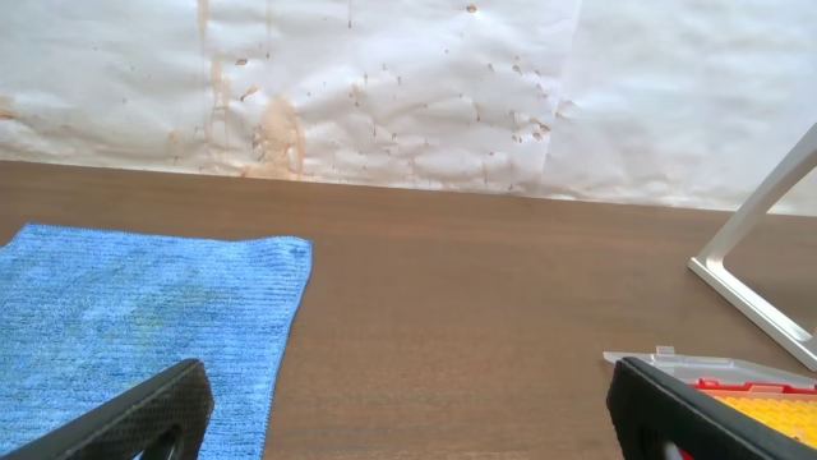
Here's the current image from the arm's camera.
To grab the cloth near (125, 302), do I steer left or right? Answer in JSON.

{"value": "left"}

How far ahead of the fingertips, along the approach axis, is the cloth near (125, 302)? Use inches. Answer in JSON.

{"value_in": 7.9}

